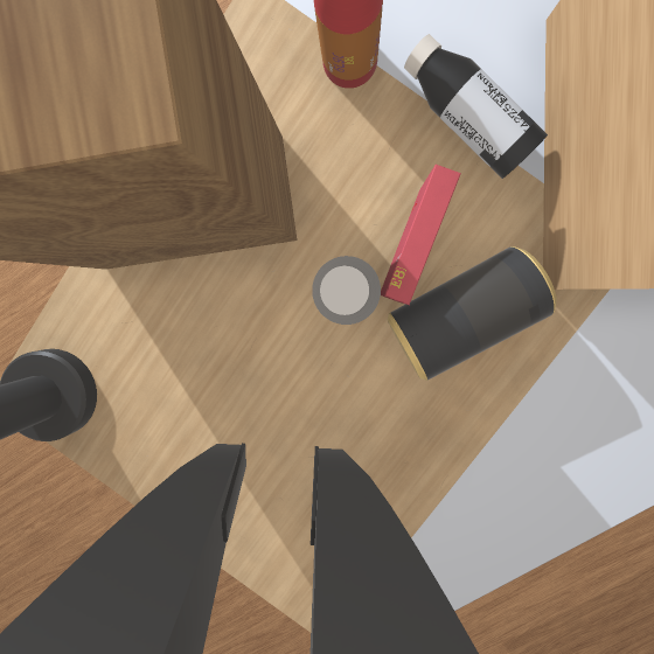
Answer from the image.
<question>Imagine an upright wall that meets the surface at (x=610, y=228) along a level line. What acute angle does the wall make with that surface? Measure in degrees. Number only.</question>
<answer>0</answer>
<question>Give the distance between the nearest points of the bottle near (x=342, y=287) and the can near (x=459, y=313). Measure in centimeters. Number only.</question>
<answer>1.6</answer>
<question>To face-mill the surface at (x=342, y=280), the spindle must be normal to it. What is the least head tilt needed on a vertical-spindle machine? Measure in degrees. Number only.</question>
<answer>0</answer>
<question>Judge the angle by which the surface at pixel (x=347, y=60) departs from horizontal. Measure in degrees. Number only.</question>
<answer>90</answer>
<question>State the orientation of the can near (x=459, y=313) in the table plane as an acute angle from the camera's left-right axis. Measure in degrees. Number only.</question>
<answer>29</answer>
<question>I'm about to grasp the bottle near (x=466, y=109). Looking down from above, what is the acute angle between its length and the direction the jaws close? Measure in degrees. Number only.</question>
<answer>41</answer>
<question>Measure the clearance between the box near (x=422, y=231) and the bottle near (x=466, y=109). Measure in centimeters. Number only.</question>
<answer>4.1</answer>
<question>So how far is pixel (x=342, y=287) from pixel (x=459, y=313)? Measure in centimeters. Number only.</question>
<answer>11.6</answer>
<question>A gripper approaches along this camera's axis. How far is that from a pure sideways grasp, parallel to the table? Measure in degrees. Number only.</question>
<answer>83</answer>
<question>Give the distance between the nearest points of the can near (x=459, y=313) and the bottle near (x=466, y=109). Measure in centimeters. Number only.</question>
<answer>5.9</answer>
